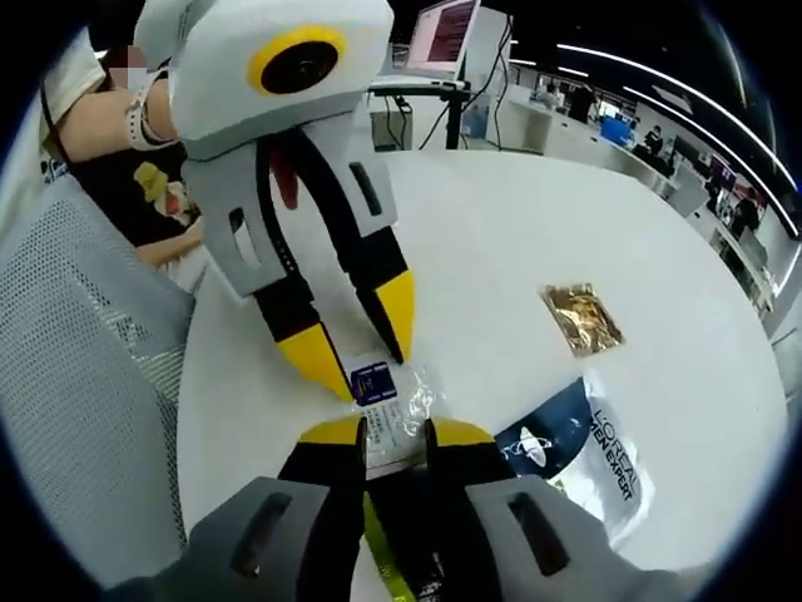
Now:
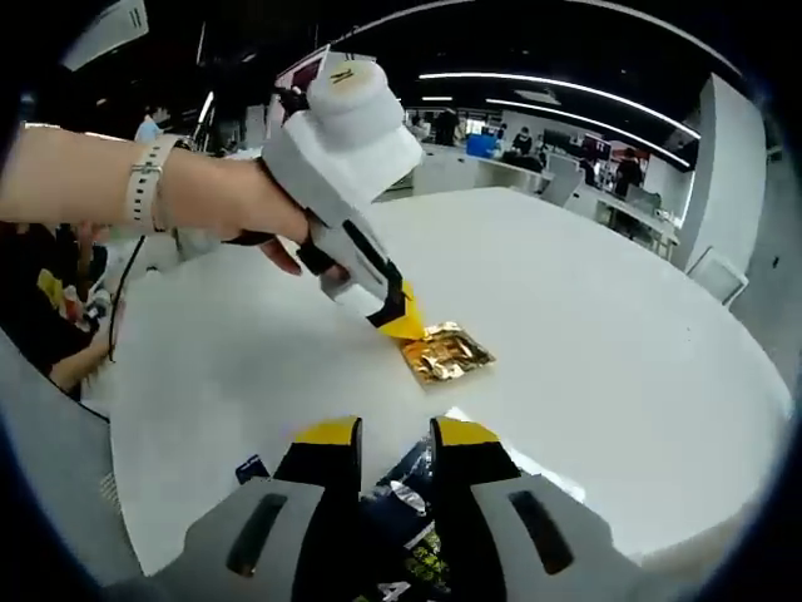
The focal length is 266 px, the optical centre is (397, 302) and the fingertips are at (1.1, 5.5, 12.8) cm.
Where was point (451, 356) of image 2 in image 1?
[595, 325]
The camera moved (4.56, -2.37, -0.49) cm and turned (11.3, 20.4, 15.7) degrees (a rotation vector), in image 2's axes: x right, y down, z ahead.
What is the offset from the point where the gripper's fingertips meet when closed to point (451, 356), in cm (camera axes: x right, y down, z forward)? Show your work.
Same point in image 1: (595, 325)
Lens distortion: too large to triangulate
Depth by eye ~ 20.9 cm
Right of the camera ~ 4.4 cm
Down from the camera ~ 4.4 cm
Offset = (right, down, depth) - fingertips = (4.4, 4.4, 20.9) - (1.1, 5.5, 12.8) = (3.3, -1.1, 8.1) cm
Is that point where the fingertips would close? no
